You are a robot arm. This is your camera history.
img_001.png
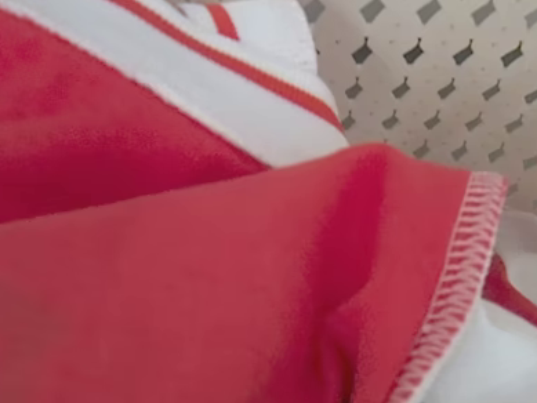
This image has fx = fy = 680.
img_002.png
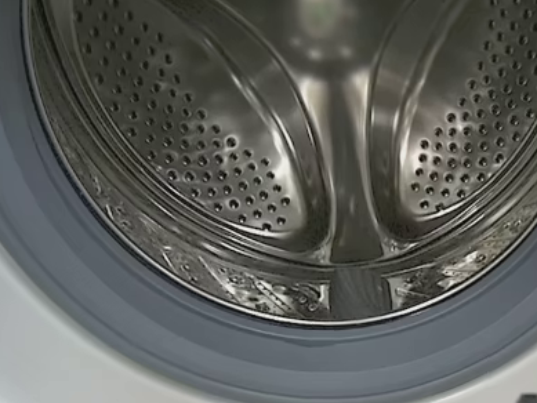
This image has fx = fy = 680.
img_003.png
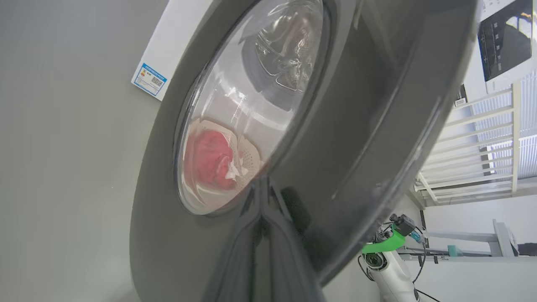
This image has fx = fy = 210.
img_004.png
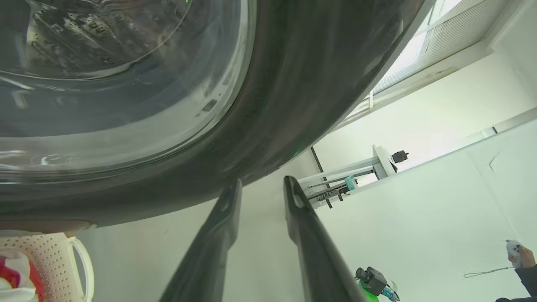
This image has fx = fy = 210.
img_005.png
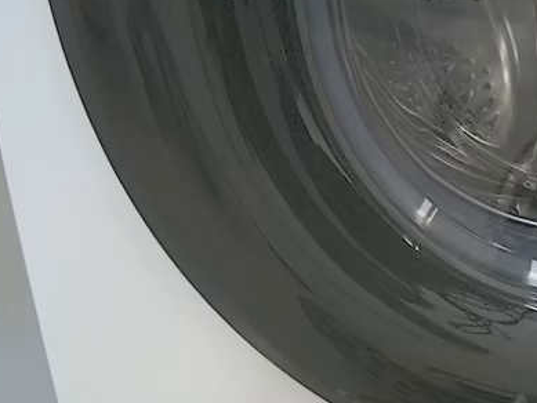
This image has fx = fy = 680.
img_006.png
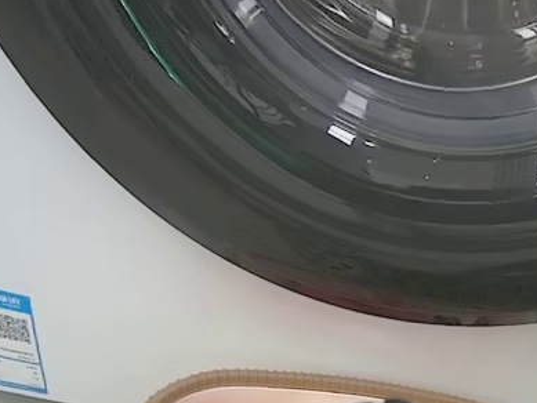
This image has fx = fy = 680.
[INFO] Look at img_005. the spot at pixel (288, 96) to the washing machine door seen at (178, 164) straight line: 5.6 centimeters
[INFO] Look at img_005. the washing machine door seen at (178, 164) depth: 30.5 centimeters
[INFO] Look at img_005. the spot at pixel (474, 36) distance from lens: 30.7 centimeters
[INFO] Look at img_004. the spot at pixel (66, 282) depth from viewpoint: 29.8 centimeters
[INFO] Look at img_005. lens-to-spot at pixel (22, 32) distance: 31.0 centimeters
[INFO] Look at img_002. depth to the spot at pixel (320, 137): 60.8 centimeters
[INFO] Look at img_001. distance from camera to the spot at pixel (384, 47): 13.9 centimeters
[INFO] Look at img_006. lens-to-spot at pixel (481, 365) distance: 44.6 centimeters
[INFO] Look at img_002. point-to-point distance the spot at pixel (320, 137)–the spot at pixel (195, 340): 30.1 centimeters
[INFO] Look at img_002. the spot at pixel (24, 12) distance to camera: 29.8 centimeters
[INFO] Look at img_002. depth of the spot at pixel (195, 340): 34.7 centimeters
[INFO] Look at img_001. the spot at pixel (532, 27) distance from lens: 13.5 centimeters
